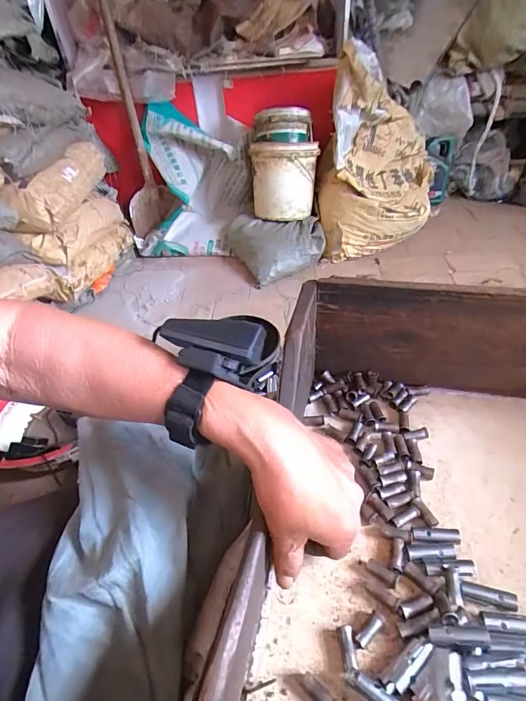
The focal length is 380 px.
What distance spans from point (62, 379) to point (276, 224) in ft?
4.622

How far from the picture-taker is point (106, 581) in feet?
0.884

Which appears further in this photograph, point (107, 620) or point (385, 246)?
point (385, 246)

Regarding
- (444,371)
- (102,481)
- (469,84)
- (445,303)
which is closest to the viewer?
(102,481)

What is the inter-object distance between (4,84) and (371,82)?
4.281 ft

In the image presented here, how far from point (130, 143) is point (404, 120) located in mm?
1140

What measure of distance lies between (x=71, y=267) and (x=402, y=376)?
1.139m

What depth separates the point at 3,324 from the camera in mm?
266

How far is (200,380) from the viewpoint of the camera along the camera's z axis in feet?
0.840

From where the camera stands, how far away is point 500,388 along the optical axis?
16.39 inches

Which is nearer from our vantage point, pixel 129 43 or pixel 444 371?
pixel 444 371

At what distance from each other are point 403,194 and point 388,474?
1.502 m

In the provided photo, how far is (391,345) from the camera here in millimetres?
412

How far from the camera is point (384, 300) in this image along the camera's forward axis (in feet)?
1.248

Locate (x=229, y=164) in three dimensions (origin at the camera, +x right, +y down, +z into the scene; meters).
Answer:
(-0.143, -0.784, 1.596)

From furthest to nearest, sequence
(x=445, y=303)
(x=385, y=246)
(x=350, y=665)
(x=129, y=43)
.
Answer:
(x=385, y=246)
(x=129, y=43)
(x=445, y=303)
(x=350, y=665)

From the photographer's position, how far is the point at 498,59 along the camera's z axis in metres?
1.782

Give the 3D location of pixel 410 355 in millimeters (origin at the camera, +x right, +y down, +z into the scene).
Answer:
(161, 6, 414)

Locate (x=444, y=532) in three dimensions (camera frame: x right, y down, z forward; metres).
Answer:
(0.150, 0.150, 0.313)

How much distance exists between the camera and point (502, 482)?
0.346 m

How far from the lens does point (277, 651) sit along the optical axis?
0.270 metres

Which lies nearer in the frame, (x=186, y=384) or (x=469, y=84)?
(x=186, y=384)

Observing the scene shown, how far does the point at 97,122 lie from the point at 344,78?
3.443 feet
